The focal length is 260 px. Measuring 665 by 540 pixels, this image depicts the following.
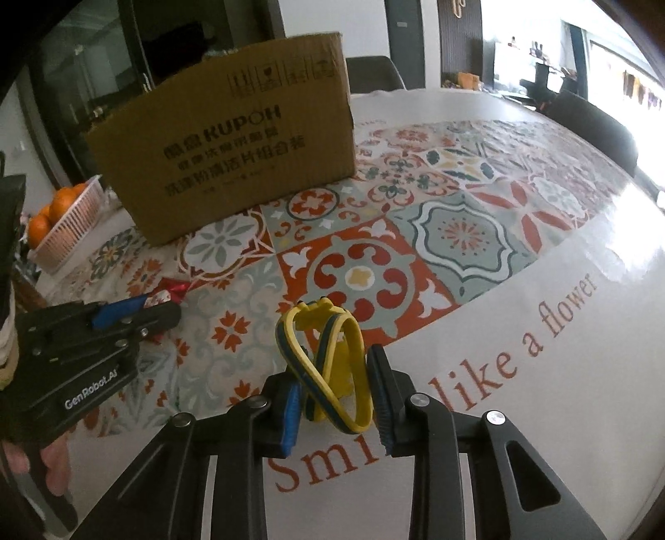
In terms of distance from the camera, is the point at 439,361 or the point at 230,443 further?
the point at 439,361

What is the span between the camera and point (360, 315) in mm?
152

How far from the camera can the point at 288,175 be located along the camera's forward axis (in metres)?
0.221

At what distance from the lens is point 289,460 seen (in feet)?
0.349

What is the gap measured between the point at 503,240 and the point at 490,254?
24 mm

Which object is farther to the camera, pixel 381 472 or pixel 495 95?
pixel 495 95

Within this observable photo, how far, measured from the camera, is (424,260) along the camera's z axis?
0.172m

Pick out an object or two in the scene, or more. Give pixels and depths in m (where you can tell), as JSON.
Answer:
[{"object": "yellow-and-blue looped rubbery band", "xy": [328, 357]}, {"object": "patterned tabletop", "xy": [456, 232], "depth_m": 0.184}]

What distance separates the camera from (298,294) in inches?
6.60

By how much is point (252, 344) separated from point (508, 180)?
0.302m

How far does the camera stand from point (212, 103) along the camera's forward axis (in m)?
0.144

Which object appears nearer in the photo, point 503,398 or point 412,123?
point 503,398

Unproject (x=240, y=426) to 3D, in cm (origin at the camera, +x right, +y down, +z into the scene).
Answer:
(-2.7, 4.0, 6.1)

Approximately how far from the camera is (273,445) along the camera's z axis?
0.060 metres

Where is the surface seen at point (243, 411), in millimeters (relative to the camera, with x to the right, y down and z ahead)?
(-28, 38, 68)

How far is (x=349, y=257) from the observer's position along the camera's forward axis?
18.1cm

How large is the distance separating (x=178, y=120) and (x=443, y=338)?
0.248 metres

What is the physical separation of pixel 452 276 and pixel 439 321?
3.7cm
